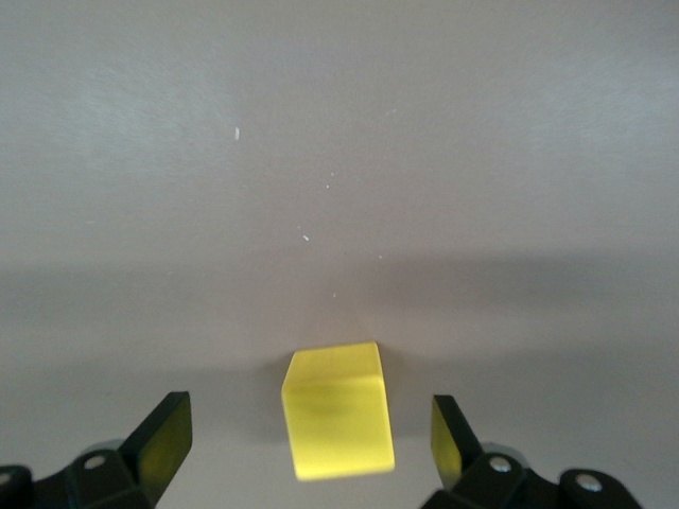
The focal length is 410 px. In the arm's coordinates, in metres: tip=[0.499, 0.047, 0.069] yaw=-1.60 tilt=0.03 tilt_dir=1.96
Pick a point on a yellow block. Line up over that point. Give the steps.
Yellow block: pixel (333, 392)
Spot straight below the gripper: (322, 364)
Gap right in the image: about 0.006 m
Gap up in the image: about -0.007 m
Image right, in the arm's axes = (cos(yaw), sin(yaw)) = (cos(-1.60), sin(-1.60)) = (-0.029, -1.000)
Image up, in the arm's axes = (-sin(yaw), cos(yaw)) = (1.000, -0.029)
Move = gap right * image right + gap up * image up = 0.006 * (-0.029, -1.000) + (-0.007) * (1.000, -0.029) = (-0.007, -0.006) m
New position = tip + move = (0.499, 0.047) + (-0.007, -0.006) = (0.492, 0.041) m
Distance to move = sqrt((-0.007)^2 + (-0.006)^2) = 0.009 m
Lined up before the move (within 0.02 m)? 0.009 < 0.02, so yes
